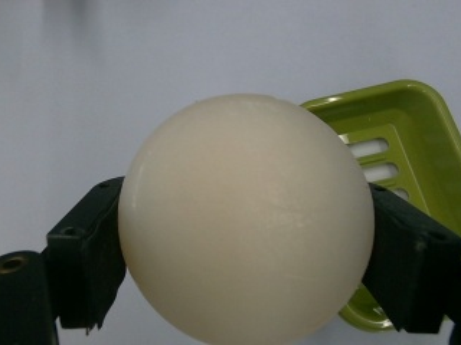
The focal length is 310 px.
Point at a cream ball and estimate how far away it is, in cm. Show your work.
Location: (247, 207)
Opposite edges: (118, 219), (372, 219)
Apparent size = 372 − 118 = 254 px
Real size ≈ 6.3 cm
Depth = focal length × real size / apparent size = 310 × 6.3 / 254 = 7.7 cm
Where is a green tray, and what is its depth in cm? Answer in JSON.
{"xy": [389, 118], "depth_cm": 20.1}
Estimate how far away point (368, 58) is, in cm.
23.2
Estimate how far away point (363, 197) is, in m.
0.08
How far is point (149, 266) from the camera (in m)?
0.07
